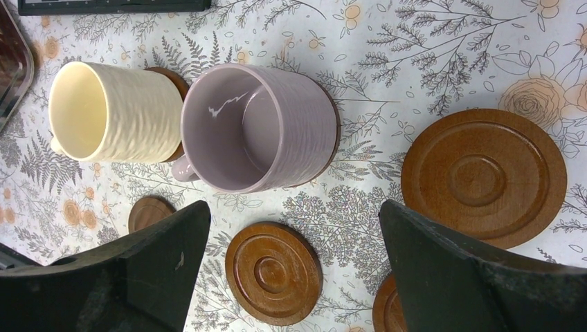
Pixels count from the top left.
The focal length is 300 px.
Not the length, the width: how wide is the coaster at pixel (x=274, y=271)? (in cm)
About 10.7 cm
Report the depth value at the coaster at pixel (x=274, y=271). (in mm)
About 313 mm
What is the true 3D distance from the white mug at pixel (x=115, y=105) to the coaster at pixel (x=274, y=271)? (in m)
About 0.217 m
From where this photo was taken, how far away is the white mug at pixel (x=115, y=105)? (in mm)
About 255 mm
